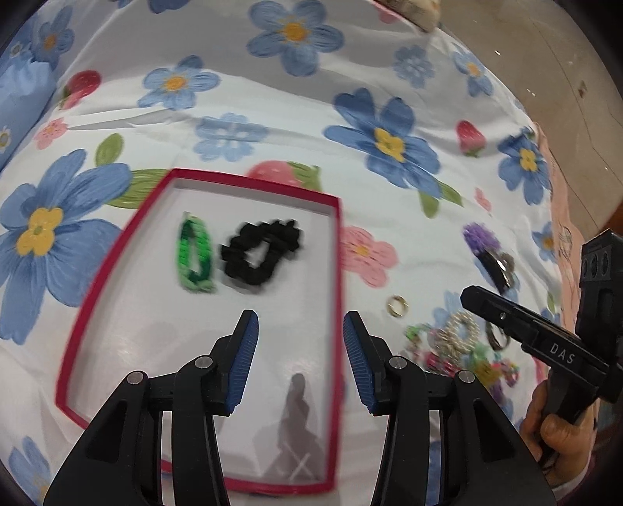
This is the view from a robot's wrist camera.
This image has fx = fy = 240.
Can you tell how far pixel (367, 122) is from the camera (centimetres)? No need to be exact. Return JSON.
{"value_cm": 42}
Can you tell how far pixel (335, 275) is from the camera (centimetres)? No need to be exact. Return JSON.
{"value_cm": 23}
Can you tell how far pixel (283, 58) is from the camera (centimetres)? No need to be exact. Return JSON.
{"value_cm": 32}
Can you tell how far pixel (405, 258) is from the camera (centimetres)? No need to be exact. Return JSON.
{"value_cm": 28}
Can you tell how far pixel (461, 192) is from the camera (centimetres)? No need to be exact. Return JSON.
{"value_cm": 45}
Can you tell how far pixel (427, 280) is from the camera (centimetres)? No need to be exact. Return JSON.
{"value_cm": 27}
